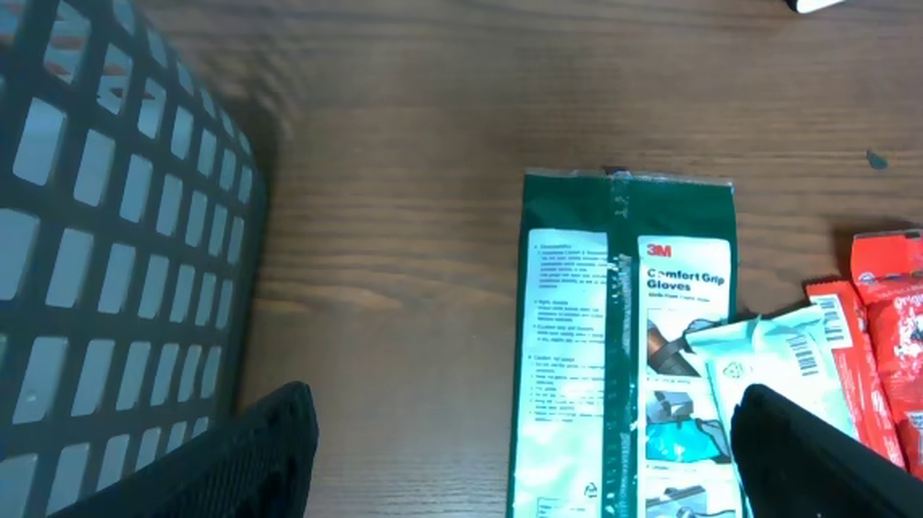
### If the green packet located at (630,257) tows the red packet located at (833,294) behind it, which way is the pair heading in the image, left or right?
Left.

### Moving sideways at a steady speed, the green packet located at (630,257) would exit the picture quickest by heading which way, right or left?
Right.

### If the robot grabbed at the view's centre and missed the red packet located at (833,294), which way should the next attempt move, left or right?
Right.

